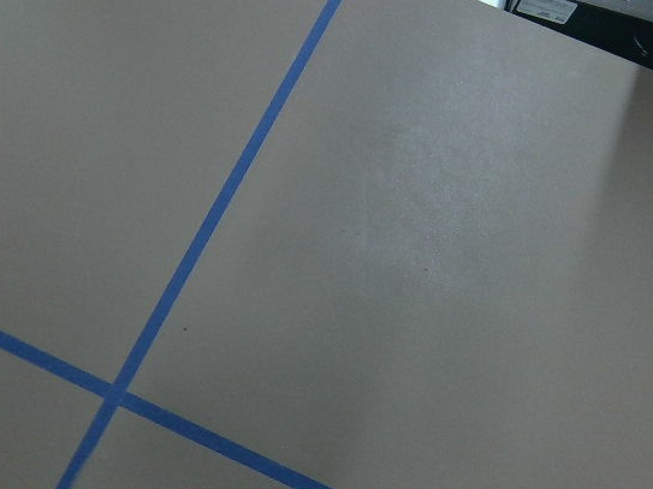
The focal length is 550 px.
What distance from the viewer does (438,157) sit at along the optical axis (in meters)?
0.423

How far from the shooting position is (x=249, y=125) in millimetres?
424

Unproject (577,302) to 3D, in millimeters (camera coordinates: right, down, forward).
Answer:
(181, 42, 397)

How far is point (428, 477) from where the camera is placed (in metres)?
0.363

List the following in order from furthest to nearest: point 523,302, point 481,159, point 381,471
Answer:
1. point 481,159
2. point 523,302
3. point 381,471

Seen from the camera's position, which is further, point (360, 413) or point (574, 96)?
point (574, 96)

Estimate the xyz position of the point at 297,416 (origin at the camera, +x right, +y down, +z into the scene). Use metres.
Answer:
(-0.019, 0.114, 0.370)

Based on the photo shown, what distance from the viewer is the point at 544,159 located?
42.6cm

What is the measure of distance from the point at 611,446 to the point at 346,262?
218mm

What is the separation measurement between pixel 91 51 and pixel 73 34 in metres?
0.022

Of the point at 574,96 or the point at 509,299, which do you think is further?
the point at 574,96

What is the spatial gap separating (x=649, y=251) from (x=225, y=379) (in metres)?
0.322

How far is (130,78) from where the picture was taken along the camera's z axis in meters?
0.430

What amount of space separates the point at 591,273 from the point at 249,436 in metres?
0.268

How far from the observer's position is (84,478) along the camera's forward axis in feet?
1.163

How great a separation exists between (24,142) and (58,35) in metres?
0.093

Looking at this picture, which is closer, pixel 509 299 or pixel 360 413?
pixel 360 413

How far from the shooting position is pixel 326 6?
0.454m

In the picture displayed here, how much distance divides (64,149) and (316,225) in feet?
0.640

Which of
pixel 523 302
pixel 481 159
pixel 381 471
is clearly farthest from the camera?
pixel 481 159

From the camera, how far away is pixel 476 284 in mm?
398

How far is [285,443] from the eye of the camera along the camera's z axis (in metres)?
0.365

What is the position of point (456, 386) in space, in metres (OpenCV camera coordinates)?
(0.089, 0.097, 0.379)
